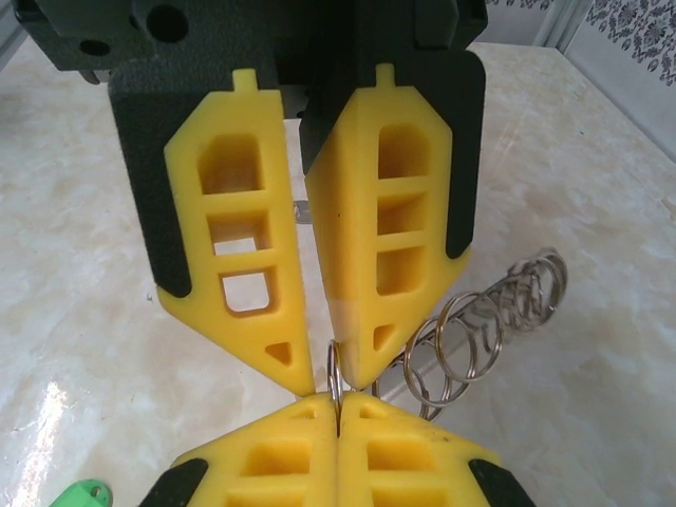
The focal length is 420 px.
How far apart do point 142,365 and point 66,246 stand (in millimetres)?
112

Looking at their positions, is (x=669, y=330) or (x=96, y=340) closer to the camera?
(x=96, y=340)

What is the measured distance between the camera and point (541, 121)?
18.92 inches

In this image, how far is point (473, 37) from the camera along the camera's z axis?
0.106 m

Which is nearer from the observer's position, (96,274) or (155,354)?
(155,354)

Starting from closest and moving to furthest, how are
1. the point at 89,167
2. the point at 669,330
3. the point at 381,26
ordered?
1. the point at 381,26
2. the point at 669,330
3. the point at 89,167

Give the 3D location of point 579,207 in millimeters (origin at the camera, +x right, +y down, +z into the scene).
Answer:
(225, -47, 384)

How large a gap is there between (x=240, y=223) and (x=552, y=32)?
2.557 feet

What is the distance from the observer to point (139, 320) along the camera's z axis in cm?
25.4

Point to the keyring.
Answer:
(475,336)

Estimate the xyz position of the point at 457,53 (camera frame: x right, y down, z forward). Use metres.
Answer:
(0.022, -0.038, 0.077)

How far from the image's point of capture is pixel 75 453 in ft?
0.667

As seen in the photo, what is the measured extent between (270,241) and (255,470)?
40 millimetres

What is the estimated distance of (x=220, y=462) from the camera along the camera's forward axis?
0.208 ft

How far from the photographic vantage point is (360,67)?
0.073 meters

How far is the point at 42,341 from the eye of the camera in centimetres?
23.7

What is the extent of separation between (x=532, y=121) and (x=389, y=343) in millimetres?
477

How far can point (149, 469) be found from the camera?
0.666ft
